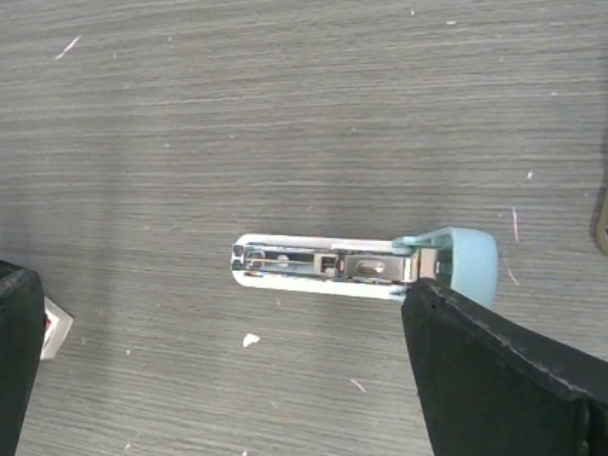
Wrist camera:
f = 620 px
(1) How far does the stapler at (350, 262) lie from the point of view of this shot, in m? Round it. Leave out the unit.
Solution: 0.31
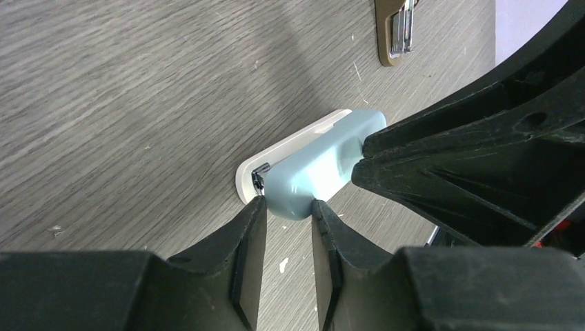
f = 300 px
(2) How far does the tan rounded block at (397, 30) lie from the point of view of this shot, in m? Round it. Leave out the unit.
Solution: 0.23
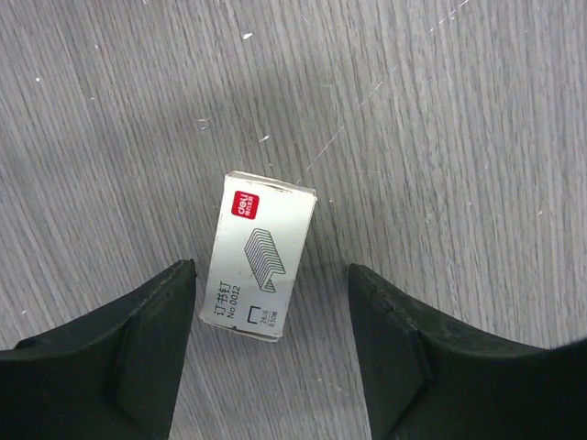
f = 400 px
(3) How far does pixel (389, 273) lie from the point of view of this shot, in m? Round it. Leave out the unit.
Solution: 0.15
